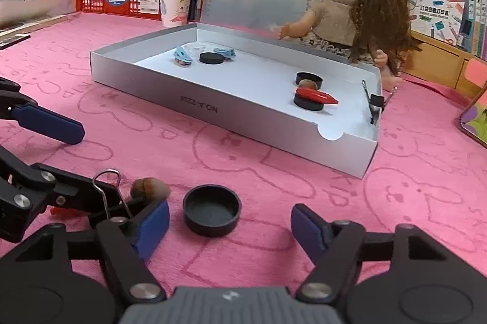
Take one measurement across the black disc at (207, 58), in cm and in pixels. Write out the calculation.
Real span ≈ 3.4 cm
Edge pixels: (199, 58), (224, 58)
Span in pixels = 224 - 199 = 25 px
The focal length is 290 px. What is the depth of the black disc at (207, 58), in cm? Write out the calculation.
Distance = focal length * real span / span in pixels = 290 * 3.4 / 25 = 39.4 cm
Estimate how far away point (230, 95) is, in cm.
23.1
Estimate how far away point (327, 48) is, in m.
0.455
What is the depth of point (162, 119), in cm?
25.5
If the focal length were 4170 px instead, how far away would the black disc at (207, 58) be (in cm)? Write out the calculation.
Distance = focal length * real span / span in pixels = 4170 * 3.4 / 25 = 567.1 cm
